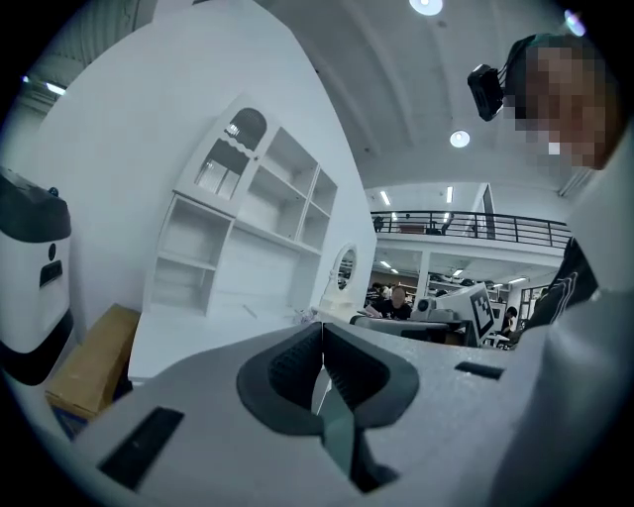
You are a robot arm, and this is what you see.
How far away from the viewer does the surface at x=231, y=262 sit? about 87.4 cm
From where this photo was taken, how far away is the surface at x=189, y=189? about 46.7 cm
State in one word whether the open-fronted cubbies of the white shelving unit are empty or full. Empty
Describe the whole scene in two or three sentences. A fisheye view looks past black gripper jaws into a bright, white indoor space with a high ceiling. A white shelving unit stands against the wall on the left, near a cardboard box and a white and black machine. On the right is a person with a blurred face and a head-mounted device, while a balcony with a dark railing and someone seated can be seen in the background.
Out of the desk at x=198, y=338 and the surface at x=376, y=135, which one is the farther away? the surface at x=376, y=135
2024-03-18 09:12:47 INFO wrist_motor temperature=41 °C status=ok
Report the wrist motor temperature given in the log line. The wrist motor temperature is 41 °C.
How far is the surface at x=233, y=190 away from the surface at x=231, y=262? about 47.1 cm
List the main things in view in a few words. White shelving unit, cardboard box, black gripper jaws, oval mirror, railing, ceiling lights, people
